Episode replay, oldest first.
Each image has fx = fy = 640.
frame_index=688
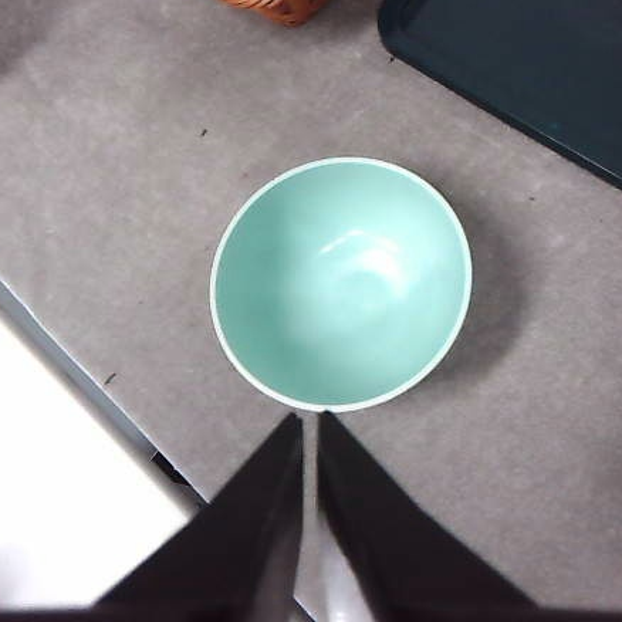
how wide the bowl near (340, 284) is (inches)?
5
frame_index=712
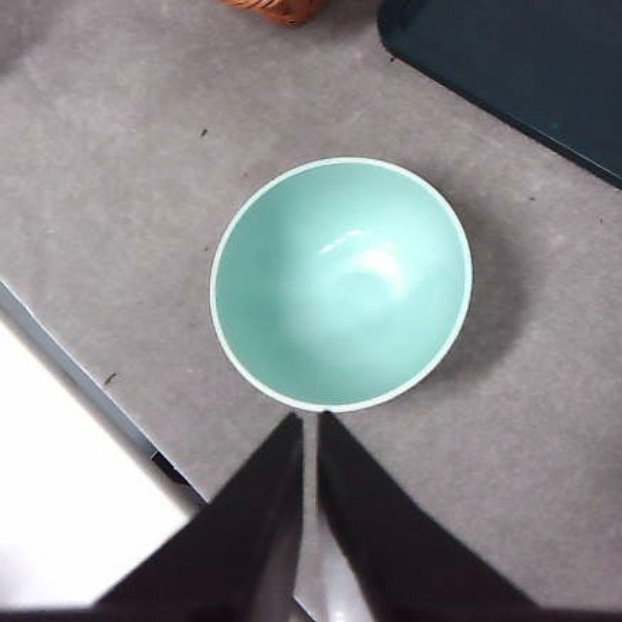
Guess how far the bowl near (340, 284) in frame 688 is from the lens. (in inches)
14
